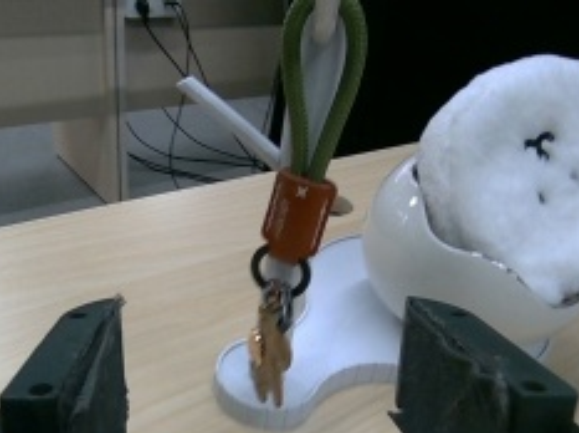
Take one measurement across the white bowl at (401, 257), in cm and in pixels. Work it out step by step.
True size: about 11.9 cm
Edges: (368, 211), (547, 338)
Size in pixels = sqrt((547 - 368)^2 + (338 - 211)^2) = 219 px
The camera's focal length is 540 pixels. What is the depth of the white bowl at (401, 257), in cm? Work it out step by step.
Depth = focal length * true size / size in pixels = 540 * 11.9 / 219 = 29.3 cm
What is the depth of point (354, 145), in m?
1.387
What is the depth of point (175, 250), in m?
0.424
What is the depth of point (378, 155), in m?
0.637
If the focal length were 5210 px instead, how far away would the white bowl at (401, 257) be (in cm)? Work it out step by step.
Depth = focal length * true size / size in pixels = 5210 * 11.9 / 219 = 283.1 cm
